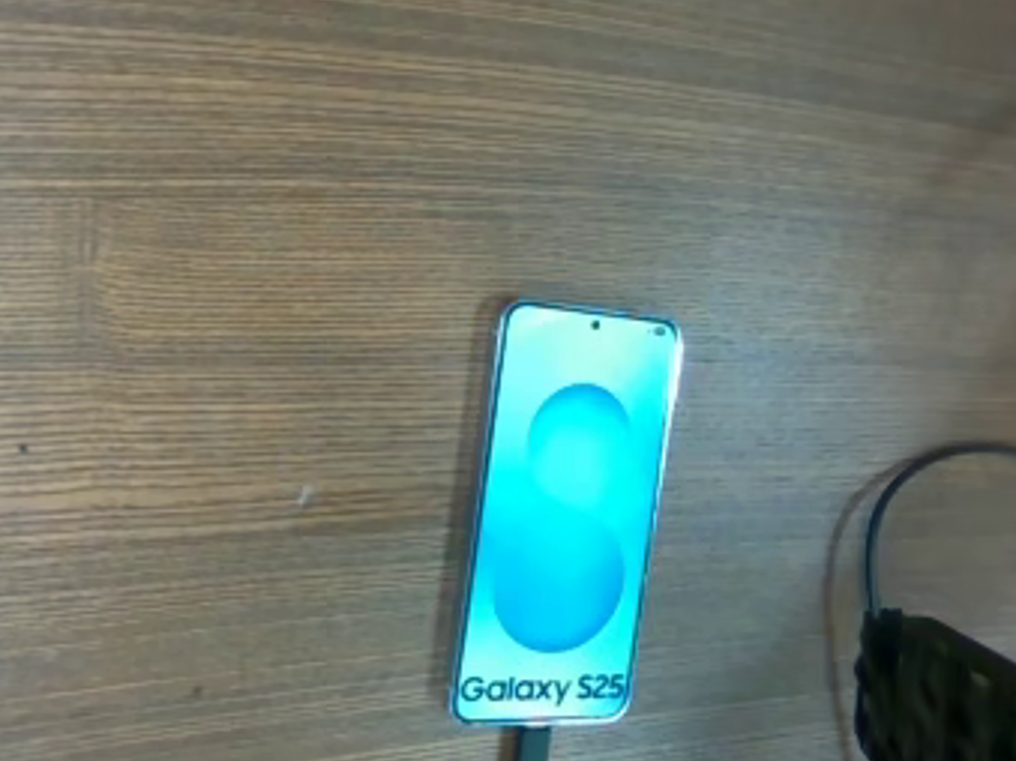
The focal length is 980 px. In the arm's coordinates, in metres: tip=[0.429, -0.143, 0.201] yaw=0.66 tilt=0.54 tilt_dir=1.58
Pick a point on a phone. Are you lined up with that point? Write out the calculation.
Phone: pixel (585, 361)
Where the gripper would land: (180, 403)
Error right in the picture ~ 0.136 m
Error up in the picture ~ 0.010 m
Picture right, in the arm's axes = (cos(yaw), sin(yaw)) = (cos(0.66), sin(0.66)) = (0.790, 0.613)
Picture up, in the arm's axes = (-sin(yaw), cos(yaw)) = (-0.613, 0.790)
Move = error right * picture right + error up * picture up = 0.136 * (0.790, 0.613) + 0.010 * (-0.613, 0.790) = (0.101, 0.091) m
New position = tip + move = (0.429, -0.143) + (0.101, 0.091) = (0.530, -0.052) m
Length of the move = sqrt(0.101**2 + 0.091**2) = 0.136 m
Lined up (within 0.02 m)? 0.136 >= 0.02, so no
